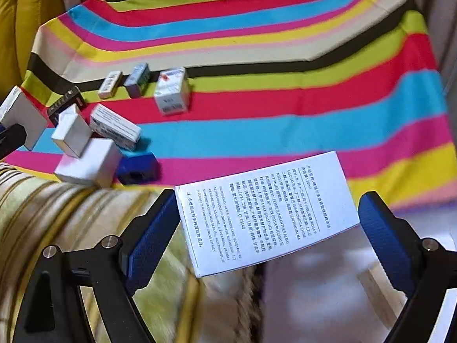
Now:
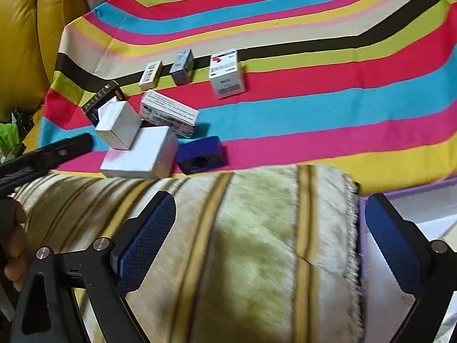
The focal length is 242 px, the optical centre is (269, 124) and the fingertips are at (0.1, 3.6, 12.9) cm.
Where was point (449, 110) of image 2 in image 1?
[383, 145]
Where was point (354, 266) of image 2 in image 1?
[248, 288]
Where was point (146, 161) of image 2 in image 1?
[91, 171]
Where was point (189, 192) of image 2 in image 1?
[115, 206]
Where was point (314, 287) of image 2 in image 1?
[200, 301]
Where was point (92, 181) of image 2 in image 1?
[48, 184]
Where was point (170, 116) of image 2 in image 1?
[114, 131]
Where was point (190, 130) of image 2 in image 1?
[132, 145]
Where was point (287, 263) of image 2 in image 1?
[179, 278]
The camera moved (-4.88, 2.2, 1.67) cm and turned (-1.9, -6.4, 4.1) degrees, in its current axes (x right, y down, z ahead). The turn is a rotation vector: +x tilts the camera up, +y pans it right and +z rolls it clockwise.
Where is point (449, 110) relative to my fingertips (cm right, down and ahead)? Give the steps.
In image 1: (383, 145)
Lens distortion: too large to triangulate
Depth by eye ≈ 23.4 cm
Right of the camera ≈ 21.9 cm
Down from the camera ≈ -1.6 cm
Offset = (right, down, depth) - fingertips = (21.9, -1.6, 23.4) - (0.1, 3.6, 12.9) = (21.8, -5.2, 10.5) cm
Between the fingers? no
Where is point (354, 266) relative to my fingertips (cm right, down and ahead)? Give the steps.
In image 1: (248, 288)
Lens distortion: too large to triangulate
Depth by eye ≈ 14.2 cm
Right of the camera ≈ 6.0 cm
Down from the camera ≈ 10.0 cm
Offset = (right, down, depth) - fingertips = (6.0, 10.0, 14.2) - (0.1, 3.6, 12.9) = (5.9, 6.4, 1.3) cm
Between the fingers? no
